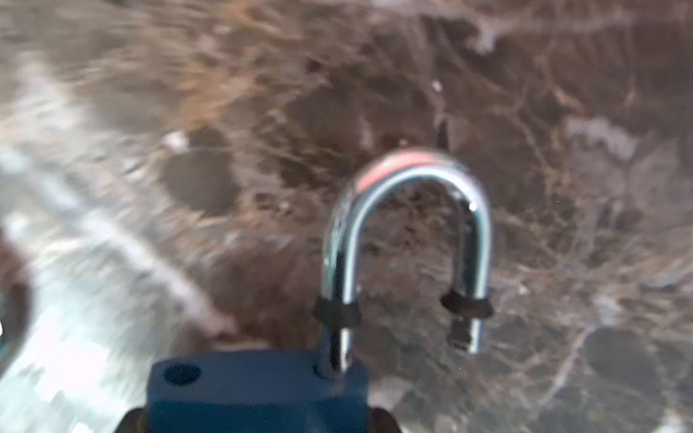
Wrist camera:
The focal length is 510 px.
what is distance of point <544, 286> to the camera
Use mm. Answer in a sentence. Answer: Seen from the camera, point <544, 286> lies at a depth of 120 mm.
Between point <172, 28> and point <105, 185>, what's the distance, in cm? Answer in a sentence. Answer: Measured in 3D, the distance from point <172, 28> to point <105, 185> is 3.2 cm.
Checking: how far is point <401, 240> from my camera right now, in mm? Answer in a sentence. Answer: In camera coordinates, point <401, 240> has a depth of 111 mm.
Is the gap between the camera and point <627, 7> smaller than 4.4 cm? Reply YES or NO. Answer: NO
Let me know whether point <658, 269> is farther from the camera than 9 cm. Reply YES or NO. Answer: YES
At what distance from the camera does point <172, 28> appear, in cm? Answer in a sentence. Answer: The distance from the camera to point <172, 28> is 8.9 cm.
